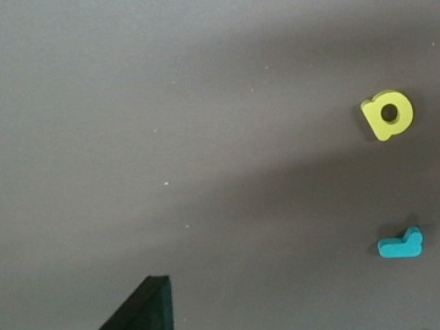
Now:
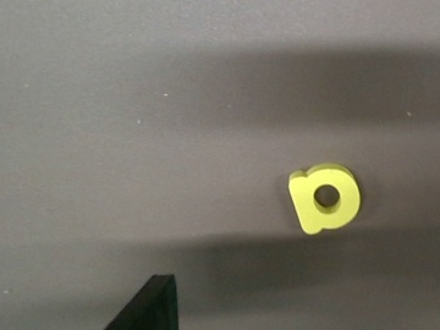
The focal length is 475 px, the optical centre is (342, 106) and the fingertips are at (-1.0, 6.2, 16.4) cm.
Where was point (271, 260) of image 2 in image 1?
[359, 166]
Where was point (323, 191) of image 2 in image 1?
[386, 109]
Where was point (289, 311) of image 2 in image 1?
[378, 199]
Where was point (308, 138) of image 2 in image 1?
[367, 75]
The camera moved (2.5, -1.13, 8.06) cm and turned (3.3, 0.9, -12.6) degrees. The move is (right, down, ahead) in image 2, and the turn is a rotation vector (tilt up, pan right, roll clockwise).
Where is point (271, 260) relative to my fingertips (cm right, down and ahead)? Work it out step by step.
In image 1: (359, 166)
Lens distortion: small
With the camera's turn undone = (359, 166) rotated by (-3.3, -0.9, 12.6) degrees = (335, 195)
Shift in y = 195 − 260 = -65 px
Pixels from centre = 195 − 106 = 89 px
Depth = (focal length × move down − pixels from centre × move ahead) / shift = (475 × (-1.13) − 89 × 8.06) / (-65) = (-536.75 − 717.34) / (-65) = -1254.09 / (-65) = 19.3 cm
Right of the camera = (x − centre x) × depth / focal length = (271 − 342) × 19.3 / 475 = -2.9 cm
Down from the camera = (y − centre y) × depth / focal length = (260 − 106) × 19.3 / 475 = 6.3 cm
Offset = (right, down, depth) − fingertips = (-2.9, 6.3, 19.3) − (-1.0, 6.2, 16.4) = (-1.9, 0.1, 2.9) cm
Between the fingers? no
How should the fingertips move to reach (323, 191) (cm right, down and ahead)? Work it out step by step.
In image 1: (386, 109)
Lens distortion: small
With the camera's turn undone = (386, 109) rotated by (-3.3, -0.9, 12.6) degrees = (374, 145)
Shift in x = 374 − 323 = 51 px
Pixels from centre = 374 − 342 = 32 px
Depth = (focal length × move right − pixels from centre × move ahead) / shift = (475 × 2.5 − 32 × 8.06) / 51 = (1187.5 − 257.92) / 51 = 929.58 / 51 = 18.2 cm
Right of the camera = (x − centre x) × depth / focal length = (323 − 342) × 18.2 / 475 = -0.7 cm
Down from the camera = (y − centre y) × depth / focal length = (191 − 106) × 18.2 / 475 = 3.3 cm
Offset = (right, down, depth) − fingertips = (-0.7, 3.3, 18.2) − (-1.0, 6.2, 16.4) = (0.3, -2.9, 1.8) cm
Between the fingers? no
